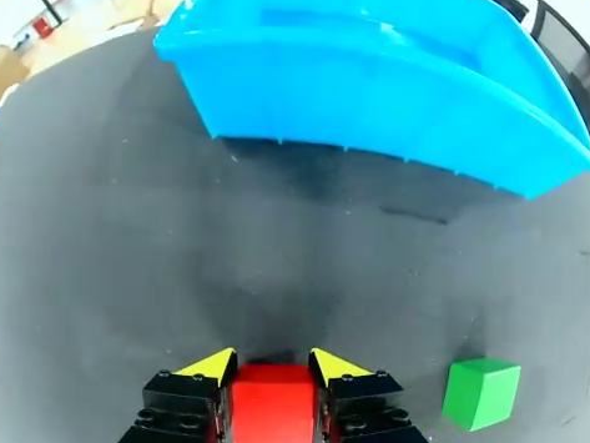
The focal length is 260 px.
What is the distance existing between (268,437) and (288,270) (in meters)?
0.072

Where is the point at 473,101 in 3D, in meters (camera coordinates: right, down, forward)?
(0.071, -0.050, 0.079)

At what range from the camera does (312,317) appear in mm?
111

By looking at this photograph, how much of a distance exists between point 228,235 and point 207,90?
0.068 metres

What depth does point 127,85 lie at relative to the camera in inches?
6.16

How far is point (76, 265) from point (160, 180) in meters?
0.074

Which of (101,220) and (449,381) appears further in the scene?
(101,220)

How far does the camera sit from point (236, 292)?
114 mm

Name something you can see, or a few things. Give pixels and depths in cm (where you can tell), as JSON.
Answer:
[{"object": "small green cube", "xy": [480, 392]}, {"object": "small red cube", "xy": [273, 406], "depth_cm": 7.2}, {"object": "open rectangular blue plastic box", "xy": [386, 121], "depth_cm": 10.9}]

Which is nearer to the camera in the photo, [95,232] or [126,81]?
[95,232]

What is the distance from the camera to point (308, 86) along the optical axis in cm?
9.6

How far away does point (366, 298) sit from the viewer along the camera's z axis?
11.4cm

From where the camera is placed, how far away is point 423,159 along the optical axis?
0.131 metres

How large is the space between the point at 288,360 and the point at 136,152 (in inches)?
5.66

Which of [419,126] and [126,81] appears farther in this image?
[126,81]

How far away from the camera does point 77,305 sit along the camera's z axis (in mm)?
108

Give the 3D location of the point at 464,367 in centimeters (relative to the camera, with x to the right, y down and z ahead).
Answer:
(8.6, 6.8, 9.5)

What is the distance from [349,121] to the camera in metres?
0.114
